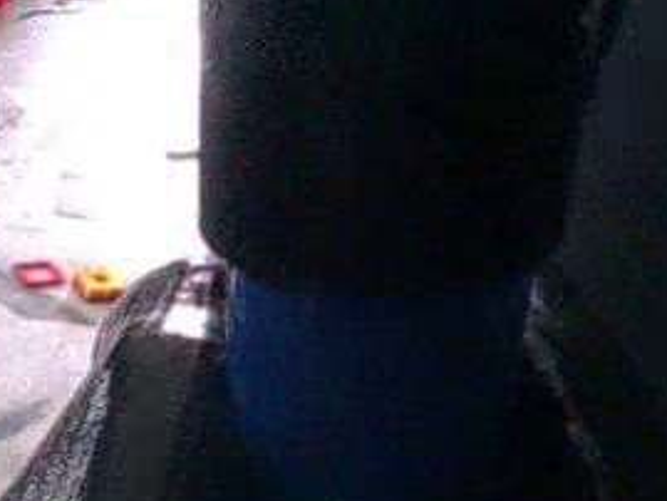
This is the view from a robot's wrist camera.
Would the spot at pixel <316, 296> be more than 3.8 in from the camera in this shot? Reply YES or NO.
=> NO
Say the depth of the spot at pixel <539, 380>. Measure in inches. Leave out the unit.
=> 3
